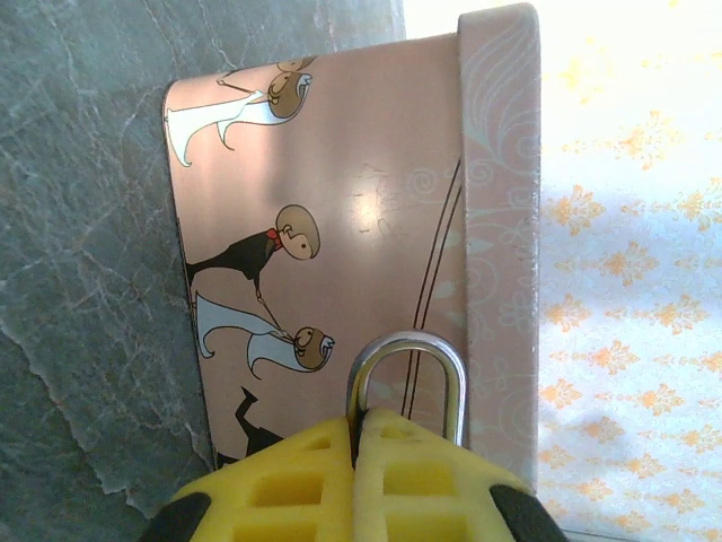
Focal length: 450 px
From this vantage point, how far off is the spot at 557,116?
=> Estimated at 44.0 cm.
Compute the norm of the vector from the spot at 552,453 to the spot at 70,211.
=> Roughly 77.7 cm in a straight line.
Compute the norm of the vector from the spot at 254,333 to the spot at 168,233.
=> Roughly 3.3 cm in a straight line.
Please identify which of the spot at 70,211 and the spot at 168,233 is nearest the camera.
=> The spot at 70,211 is closer.
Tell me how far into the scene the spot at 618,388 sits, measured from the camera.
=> The camera is 60.2 cm from the spot at 618,388.
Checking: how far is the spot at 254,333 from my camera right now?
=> Estimated at 11.2 cm.
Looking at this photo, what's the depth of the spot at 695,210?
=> I'd say 45.4 cm.
